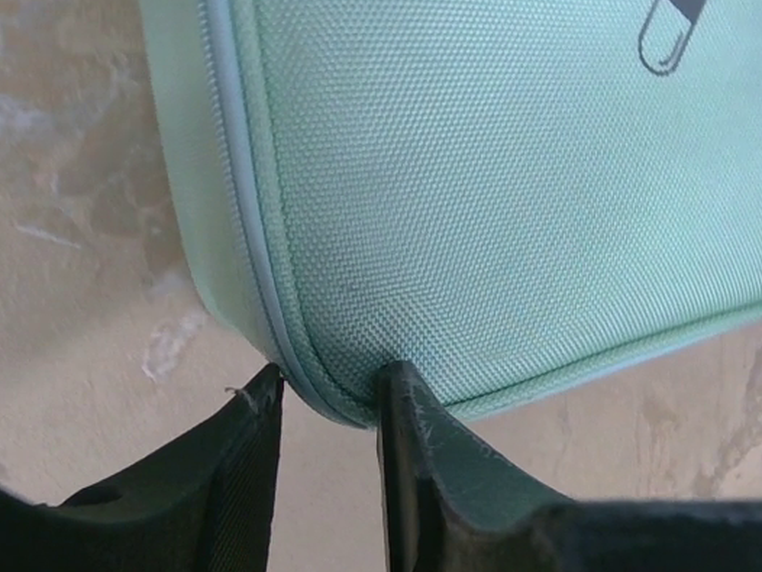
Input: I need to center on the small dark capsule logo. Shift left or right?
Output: Right.
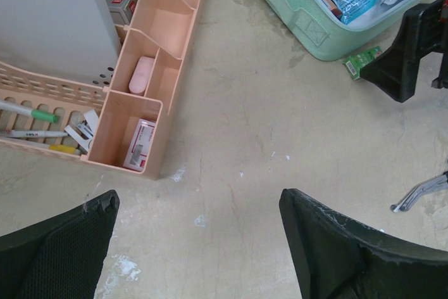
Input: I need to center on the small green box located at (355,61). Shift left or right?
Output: Right.
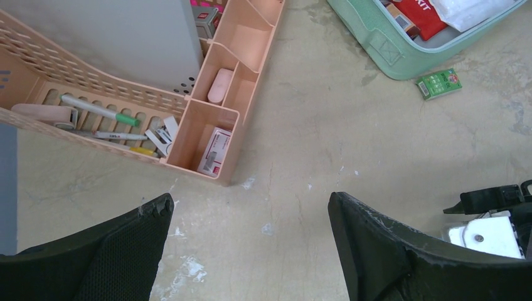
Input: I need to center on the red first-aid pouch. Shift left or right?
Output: Right.
